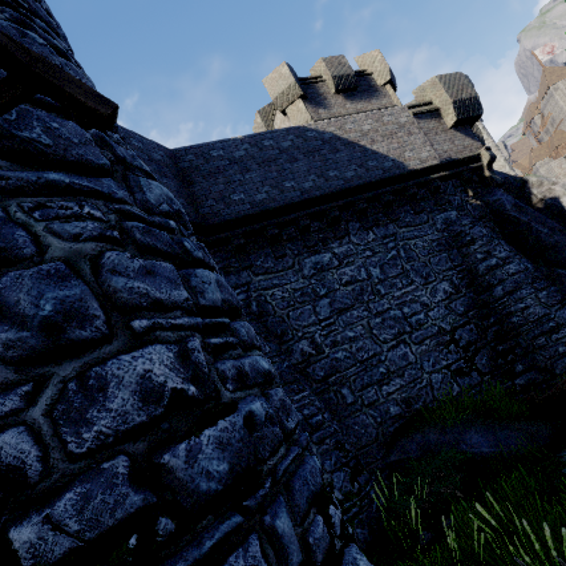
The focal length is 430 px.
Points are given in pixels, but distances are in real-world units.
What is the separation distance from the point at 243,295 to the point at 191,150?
434 cm

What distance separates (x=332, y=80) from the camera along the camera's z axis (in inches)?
781

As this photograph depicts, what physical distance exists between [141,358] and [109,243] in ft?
2.89

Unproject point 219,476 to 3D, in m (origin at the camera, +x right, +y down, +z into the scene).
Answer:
(-0.34, 1.06, 2.34)

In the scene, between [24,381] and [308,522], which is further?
[308,522]

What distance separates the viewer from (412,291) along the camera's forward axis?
40.4 feet

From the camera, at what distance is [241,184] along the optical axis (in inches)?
469

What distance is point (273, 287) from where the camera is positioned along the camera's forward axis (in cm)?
1142

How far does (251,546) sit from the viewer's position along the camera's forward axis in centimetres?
233

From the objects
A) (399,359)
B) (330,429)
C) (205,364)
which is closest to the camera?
(205,364)

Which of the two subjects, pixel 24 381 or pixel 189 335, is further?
pixel 189 335

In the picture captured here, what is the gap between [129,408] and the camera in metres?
2.28

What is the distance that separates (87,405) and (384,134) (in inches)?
537

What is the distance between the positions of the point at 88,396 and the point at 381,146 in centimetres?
1316

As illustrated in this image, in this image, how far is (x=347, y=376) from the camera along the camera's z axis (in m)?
10.9

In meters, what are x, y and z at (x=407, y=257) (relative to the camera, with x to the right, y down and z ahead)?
(3.82, -0.79, 12.76)

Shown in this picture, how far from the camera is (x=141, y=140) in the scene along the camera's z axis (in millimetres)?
10841

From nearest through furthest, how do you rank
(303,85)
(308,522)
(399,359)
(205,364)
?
1. (205,364)
2. (308,522)
3. (399,359)
4. (303,85)

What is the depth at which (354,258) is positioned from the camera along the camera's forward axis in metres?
12.3

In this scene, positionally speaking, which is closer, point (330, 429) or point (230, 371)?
point (230, 371)

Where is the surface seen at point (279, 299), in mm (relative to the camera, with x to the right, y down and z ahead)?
(-60, 442, 11322)

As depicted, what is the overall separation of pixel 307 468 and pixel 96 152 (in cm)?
317

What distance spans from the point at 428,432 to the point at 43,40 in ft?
32.7
